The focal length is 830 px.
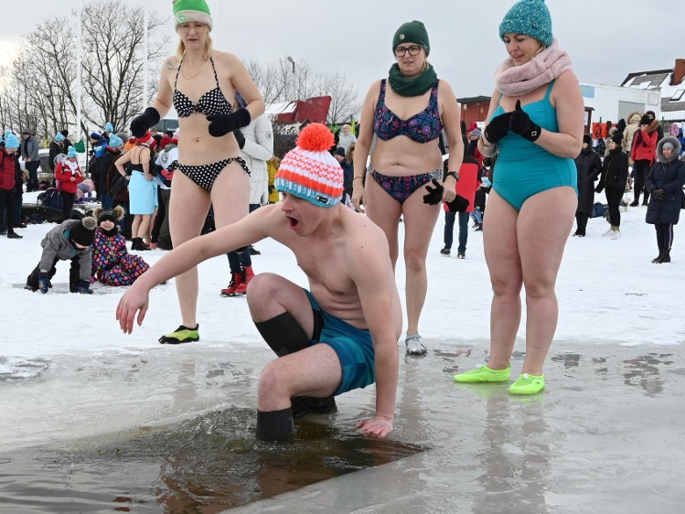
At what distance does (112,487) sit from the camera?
2728mm

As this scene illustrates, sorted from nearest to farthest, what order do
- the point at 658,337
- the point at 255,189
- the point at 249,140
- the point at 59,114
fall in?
the point at 658,337 < the point at 249,140 < the point at 255,189 < the point at 59,114

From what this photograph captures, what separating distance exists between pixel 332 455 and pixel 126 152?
10.8m

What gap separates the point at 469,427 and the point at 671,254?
35.6ft

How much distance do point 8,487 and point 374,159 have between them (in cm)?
310

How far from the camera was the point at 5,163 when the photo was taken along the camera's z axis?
1308 centimetres

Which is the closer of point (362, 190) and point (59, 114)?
point (362, 190)

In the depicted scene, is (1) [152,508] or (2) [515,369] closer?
(1) [152,508]

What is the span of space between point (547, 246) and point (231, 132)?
2175 mm

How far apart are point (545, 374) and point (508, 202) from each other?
1.03 metres

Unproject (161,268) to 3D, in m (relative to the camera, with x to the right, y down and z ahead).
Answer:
(-0.70, 0.04, 3.22)

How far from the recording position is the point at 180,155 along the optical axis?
5.34 metres

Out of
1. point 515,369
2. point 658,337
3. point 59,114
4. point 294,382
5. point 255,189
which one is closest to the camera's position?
point 294,382

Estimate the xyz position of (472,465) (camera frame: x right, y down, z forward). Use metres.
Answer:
(0.48, 0.76, 3.05)

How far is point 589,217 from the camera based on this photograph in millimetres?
15802

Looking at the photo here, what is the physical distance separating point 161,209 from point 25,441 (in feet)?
30.1

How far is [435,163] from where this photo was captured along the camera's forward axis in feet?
16.7

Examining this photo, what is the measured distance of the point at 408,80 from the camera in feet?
16.5

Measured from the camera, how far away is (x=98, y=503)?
2.59 meters

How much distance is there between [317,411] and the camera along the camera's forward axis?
364cm

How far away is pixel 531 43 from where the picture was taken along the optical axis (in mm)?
4075

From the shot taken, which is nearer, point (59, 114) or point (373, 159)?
point (373, 159)

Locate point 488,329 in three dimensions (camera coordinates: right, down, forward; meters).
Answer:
(1.05, 0.52, 6.00)
